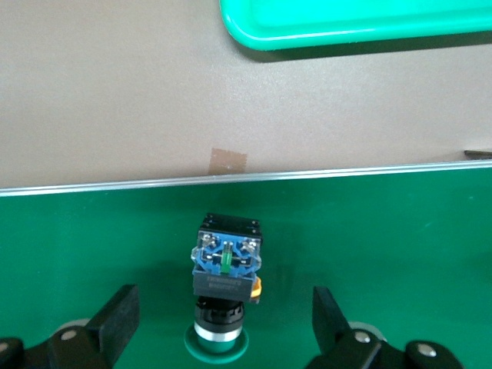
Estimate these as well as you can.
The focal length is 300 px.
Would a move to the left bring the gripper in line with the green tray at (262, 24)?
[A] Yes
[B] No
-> [B] No
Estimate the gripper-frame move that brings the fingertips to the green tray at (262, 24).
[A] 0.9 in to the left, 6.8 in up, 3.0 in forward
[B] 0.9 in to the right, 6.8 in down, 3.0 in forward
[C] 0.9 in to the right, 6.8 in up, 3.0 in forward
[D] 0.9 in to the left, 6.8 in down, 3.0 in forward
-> [C] 0.9 in to the right, 6.8 in up, 3.0 in forward
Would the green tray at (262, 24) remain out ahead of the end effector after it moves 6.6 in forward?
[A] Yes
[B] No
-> [B] No
